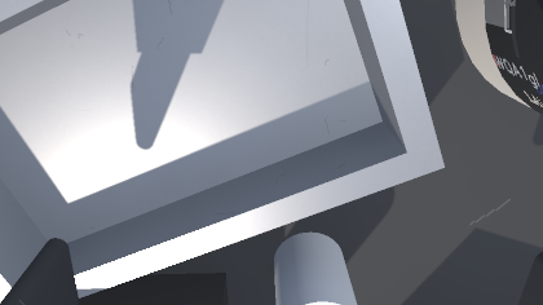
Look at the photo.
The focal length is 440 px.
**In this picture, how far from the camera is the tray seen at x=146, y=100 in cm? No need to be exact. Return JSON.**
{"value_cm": 11}

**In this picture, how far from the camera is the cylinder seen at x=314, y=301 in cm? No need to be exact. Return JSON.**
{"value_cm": 10}

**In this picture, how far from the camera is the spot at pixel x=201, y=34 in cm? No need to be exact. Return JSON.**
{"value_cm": 10}

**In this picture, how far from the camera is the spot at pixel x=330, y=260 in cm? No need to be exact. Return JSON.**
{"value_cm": 12}

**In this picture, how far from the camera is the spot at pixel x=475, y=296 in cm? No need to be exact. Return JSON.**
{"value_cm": 14}

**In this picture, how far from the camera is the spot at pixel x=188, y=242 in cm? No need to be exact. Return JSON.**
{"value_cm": 10}

